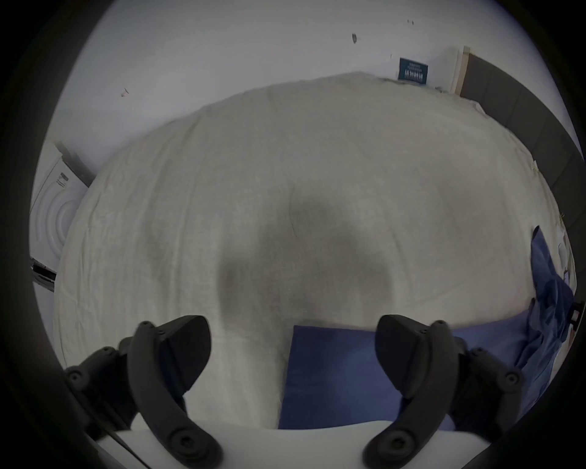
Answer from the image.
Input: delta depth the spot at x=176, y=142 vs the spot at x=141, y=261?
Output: ~15.4 cm
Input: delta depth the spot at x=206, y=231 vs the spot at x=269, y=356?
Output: ~6.2 cm
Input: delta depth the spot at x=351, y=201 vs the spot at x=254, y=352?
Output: ~5.3 cm
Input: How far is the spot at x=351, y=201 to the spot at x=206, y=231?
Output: ~16.1 cm
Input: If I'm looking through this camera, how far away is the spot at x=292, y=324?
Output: ~12.8 cm
